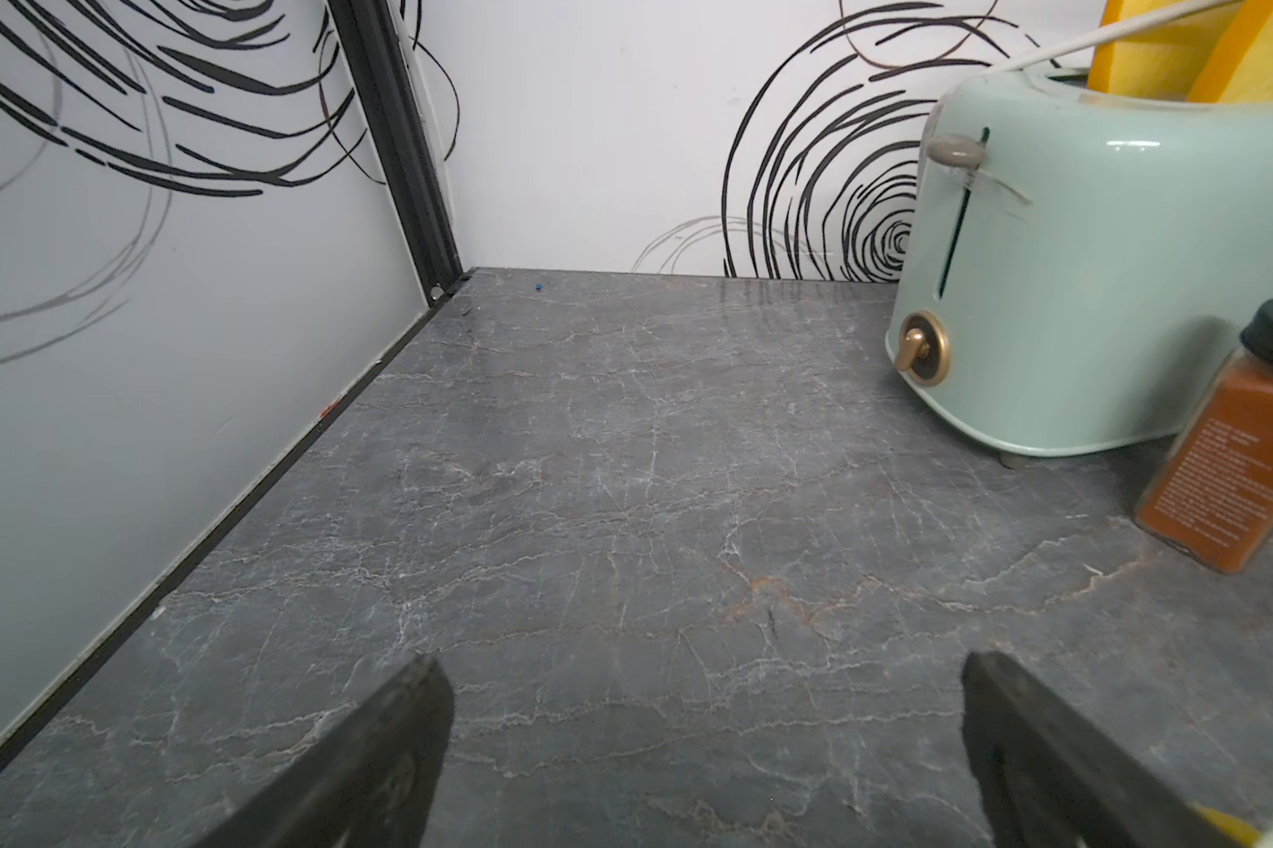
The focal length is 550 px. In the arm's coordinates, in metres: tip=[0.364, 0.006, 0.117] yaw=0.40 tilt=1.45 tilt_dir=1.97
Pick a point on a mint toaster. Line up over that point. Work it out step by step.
Mint toaster: at (1154, 255)
Spot straight below the gripper: below the picture
Offset right in the picture ≈ 0.178 m
Offset up in the picture ≈ 0.153 m
Picture right, in the arm's axes = (cos(yaw), sin(yaw)) = (cos(0.40), sin(0.40)) = (0.921, 0.389)
Picture up, in the arm's axes = (-sin(yaw), cos(yaw)) = (-0.389, 0.921)
Move = offset right × picture right + offset up × picture up = 0.178 × (0.921, 0.389) + 0.153 × (-0.389, 0.921) = (0.104, 0.210) m
New position = tip + move = (0.364, 0.006) + (0.104, 0.210) = (0.468, 0.216) m
Length of the move = √(0.104² + 0.210²) = 0.234 m
Lined up to begin with (within 0.02 m)? 0.234 ≥ 0.02, so no
